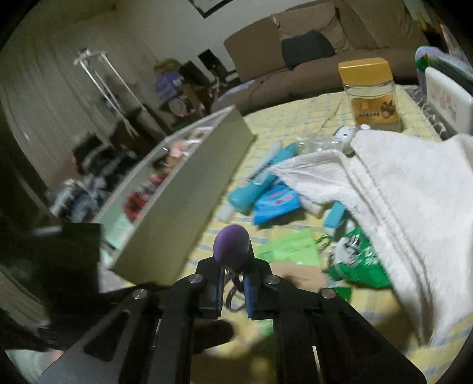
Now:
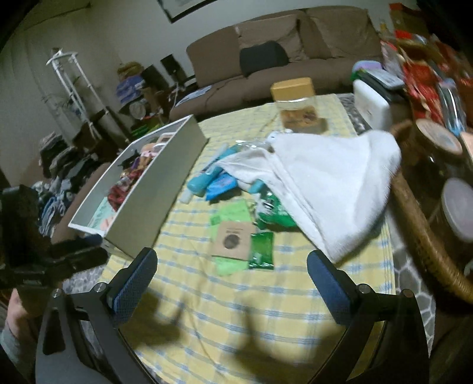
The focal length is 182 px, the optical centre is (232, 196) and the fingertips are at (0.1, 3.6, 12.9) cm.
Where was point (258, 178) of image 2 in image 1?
[335, 199]
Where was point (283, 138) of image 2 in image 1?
[366, 136]
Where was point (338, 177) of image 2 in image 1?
[443, 205]
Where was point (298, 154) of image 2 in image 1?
[391, 163]
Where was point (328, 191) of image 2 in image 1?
[435, 228]
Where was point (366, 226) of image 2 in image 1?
out of view
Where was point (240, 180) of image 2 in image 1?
[305, 198]
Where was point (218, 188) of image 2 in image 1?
[272, 207]
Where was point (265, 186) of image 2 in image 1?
[346, 213]
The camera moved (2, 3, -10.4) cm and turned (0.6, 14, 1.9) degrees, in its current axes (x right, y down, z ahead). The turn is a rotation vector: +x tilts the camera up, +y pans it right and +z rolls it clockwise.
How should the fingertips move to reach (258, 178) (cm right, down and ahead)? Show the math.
In image 1: (335, 199)
Lens distortion: too large to triangulate
Depth by eye ≈ 28.7 cm
Right of the camera = (x - centre x) * depth / focal length = (258 - 232) * 28.7 / 182 = 4.1 cm
Down from the camera = (y - centre y) * depth / focal length = (178 - 196) * 28.7 / 182 = -2.8 cm
Offset = (right, down, depth) - fingertips = (4.1, -2.8, 28.7) - (0.1, 3.6, 12.9) = (4.0, -6.4, 15.8) cm
Is that point where the fingertips would close? no
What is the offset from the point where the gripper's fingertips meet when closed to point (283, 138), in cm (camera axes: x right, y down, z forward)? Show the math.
In image 1: (366, 136)
Lens distortion: too large to triangulate
Depth by eye ≈ 28.9 cm
Right of the camera ≈ 8.6 cm
Down from the camera ≈ -9.7 cm
Offset = (right, down, depth) - fingertips = (8.6, -9.7, 28.9) - (0.1, 3.6, 12.9) = (8.5, -13.3, 16.0) cm
Is that point where the fingertips would close? no
